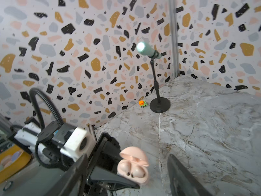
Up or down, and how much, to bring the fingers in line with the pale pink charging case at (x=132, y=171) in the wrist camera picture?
Looks like 7.9 centimeters down.
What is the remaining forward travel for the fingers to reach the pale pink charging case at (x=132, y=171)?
Something like 3.8 centimeters.
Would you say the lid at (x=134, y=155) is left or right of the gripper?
For the lid at (x=134, y=155), it's right.
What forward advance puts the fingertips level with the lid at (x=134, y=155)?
Around 4.9 centimeters to go.
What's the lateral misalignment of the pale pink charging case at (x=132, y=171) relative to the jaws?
About 0.9 centimeters to the right, I think.
